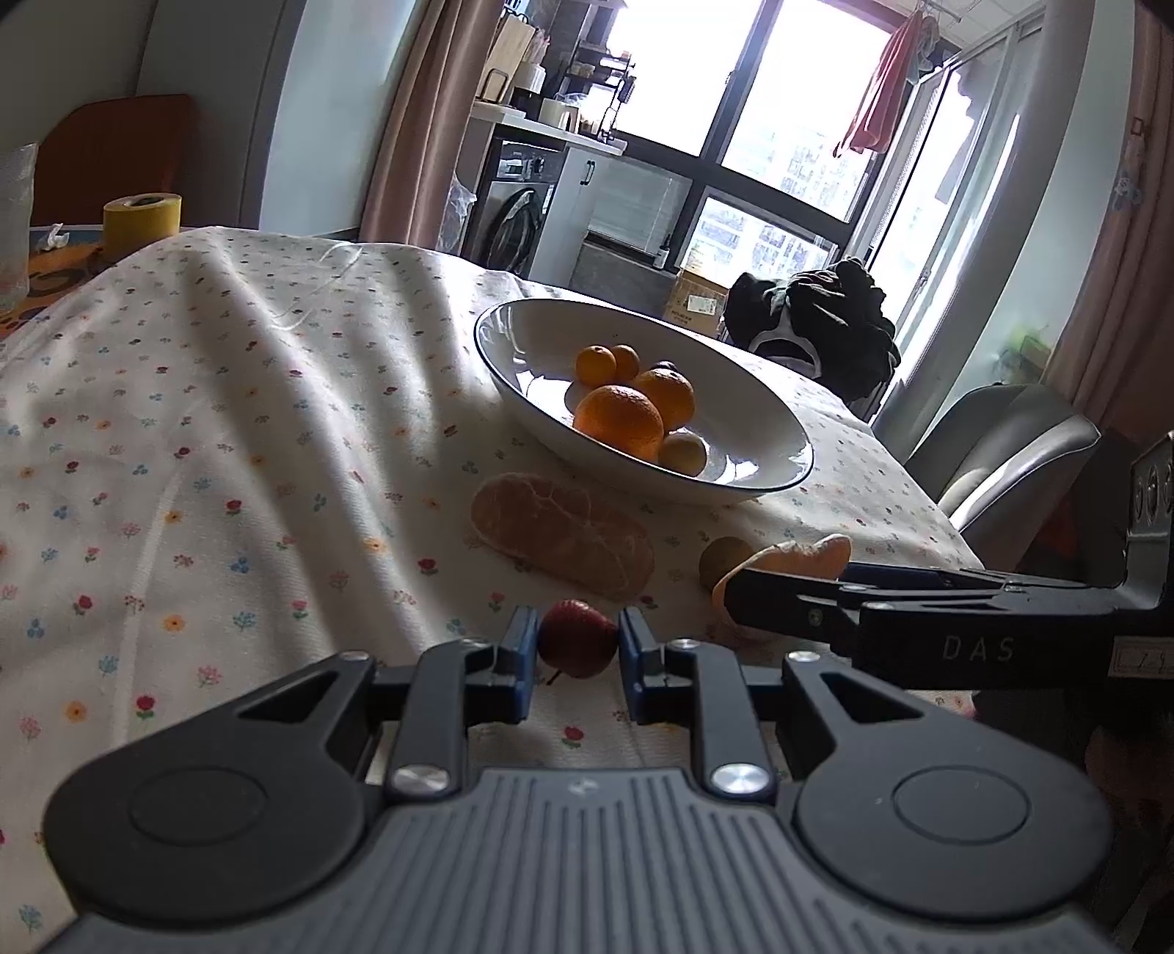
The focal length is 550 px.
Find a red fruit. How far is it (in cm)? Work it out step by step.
Position in the image: (578, 637)
Opposite edges: (560, 673), (593, 607)
Size in pixels = √((593 - 560)² + (673 - 607)²) = 74 px
Real size ≈ 1.9 cm
Depth = focal length · real size / size in pixels = 550 · 1.9 / 74 = 14.1 cm
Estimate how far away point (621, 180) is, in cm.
257.1
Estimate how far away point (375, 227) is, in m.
1.070
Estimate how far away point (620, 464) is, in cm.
22.9
